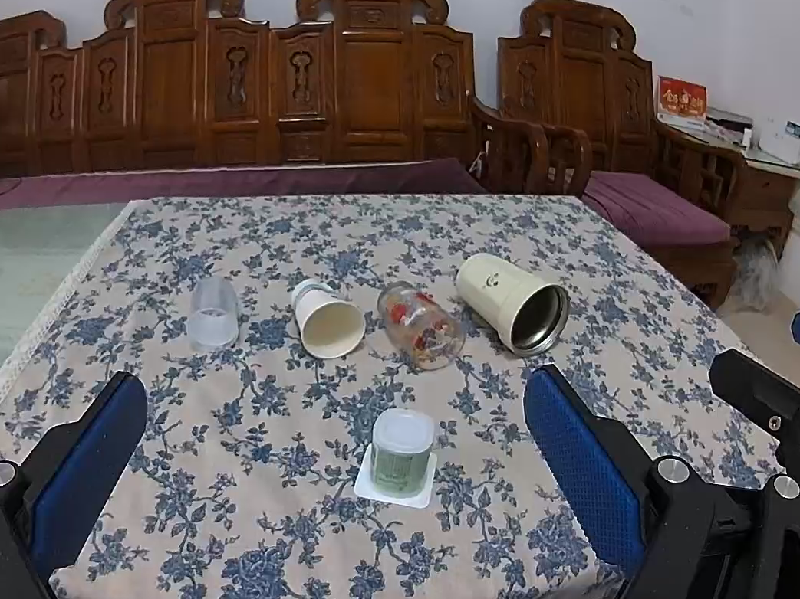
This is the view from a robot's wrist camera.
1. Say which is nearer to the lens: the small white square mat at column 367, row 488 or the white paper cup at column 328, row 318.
the small white square mat
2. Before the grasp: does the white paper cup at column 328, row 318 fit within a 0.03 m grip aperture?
no
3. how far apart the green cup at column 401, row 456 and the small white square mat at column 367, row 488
0.063 m
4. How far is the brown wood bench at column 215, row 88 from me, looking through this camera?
1.521 m
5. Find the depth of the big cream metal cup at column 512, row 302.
0.480 m
